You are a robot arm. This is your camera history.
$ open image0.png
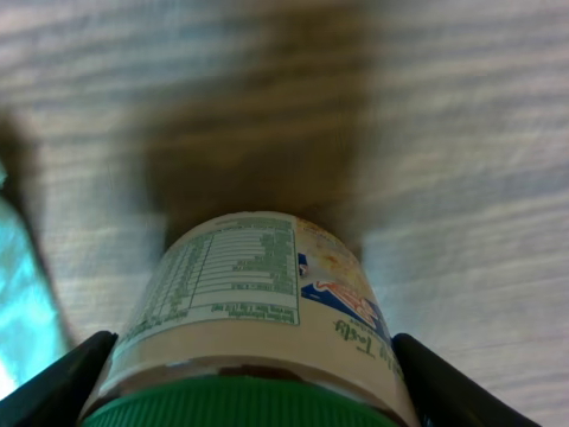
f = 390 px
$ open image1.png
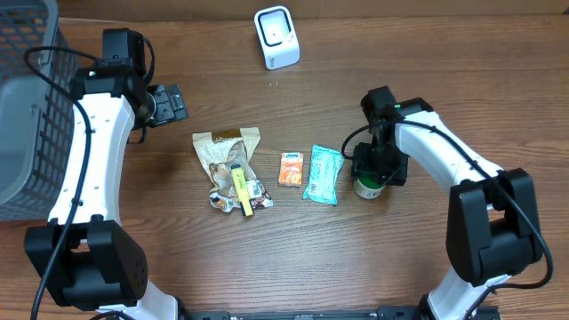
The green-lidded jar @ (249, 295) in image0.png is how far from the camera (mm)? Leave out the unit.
76
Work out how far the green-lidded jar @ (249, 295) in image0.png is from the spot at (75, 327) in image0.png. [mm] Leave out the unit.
95
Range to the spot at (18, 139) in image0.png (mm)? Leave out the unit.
100
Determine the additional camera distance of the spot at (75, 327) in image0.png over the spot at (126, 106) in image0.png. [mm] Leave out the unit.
39
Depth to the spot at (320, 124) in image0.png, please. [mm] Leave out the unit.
102
